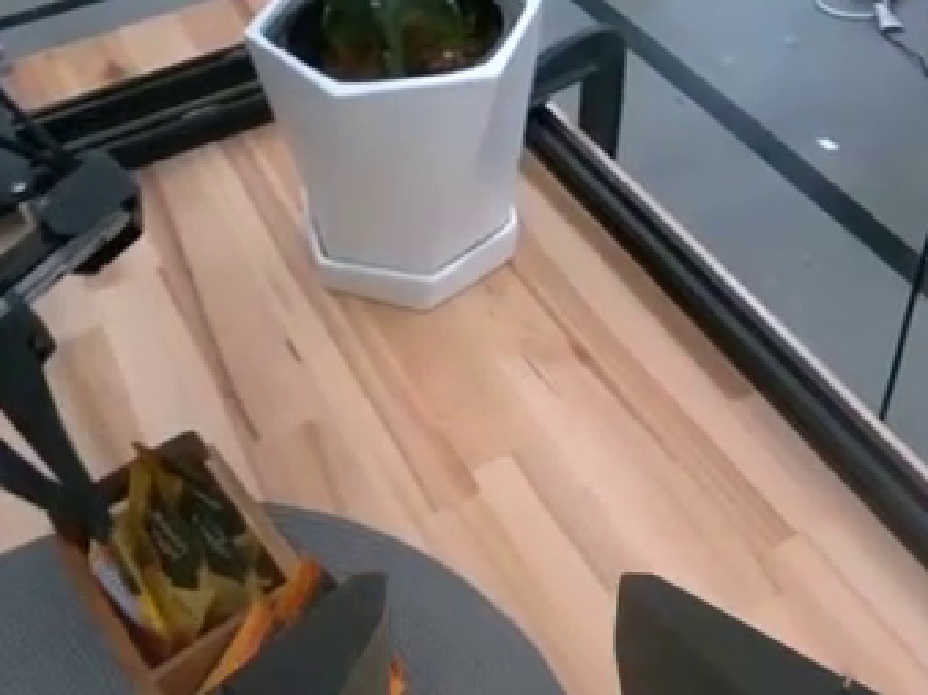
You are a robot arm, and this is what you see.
Operator: From fingertips to the white pot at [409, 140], what's the distance (centimeters)?
Robot: 35.0
